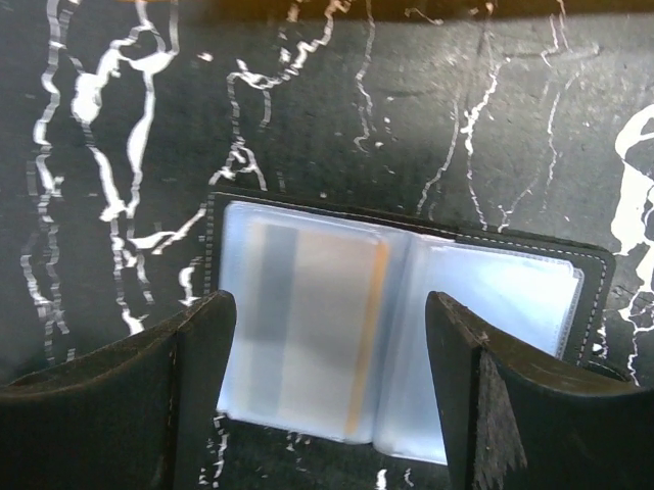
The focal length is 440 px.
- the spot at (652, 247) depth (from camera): 15 cm
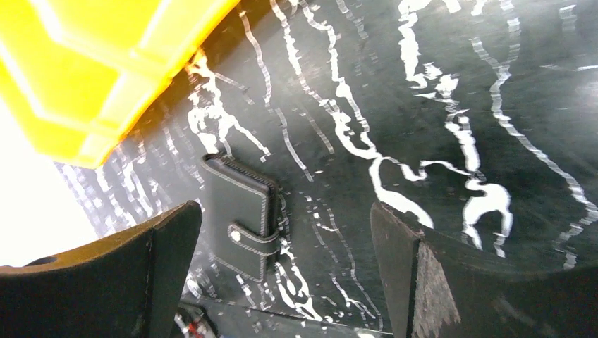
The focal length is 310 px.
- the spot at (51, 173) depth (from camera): 65 cm
